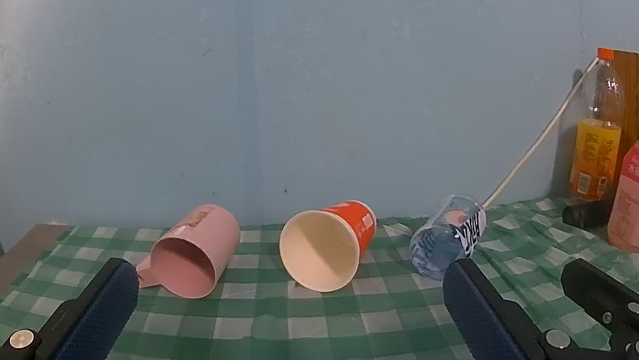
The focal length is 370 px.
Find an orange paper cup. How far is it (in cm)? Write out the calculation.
Location: (322, 244)
Edge pixels: (287, 223), (359, 256)
Size in the image = √((359 − 287)² + (256 − 223)²) = 79 px
Physical size ≈ 8.3 cm
Depth = focal length × physical size ÷ size in the image = 370 × 8.3 ÷ 79 = 38.9 cm
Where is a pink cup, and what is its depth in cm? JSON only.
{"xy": [187, 261], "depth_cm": 38.2}
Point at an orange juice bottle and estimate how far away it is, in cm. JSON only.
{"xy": [598, 131], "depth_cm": 42.7}
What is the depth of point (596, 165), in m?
0.437
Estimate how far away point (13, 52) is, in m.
0.434
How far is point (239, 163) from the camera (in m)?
0.500
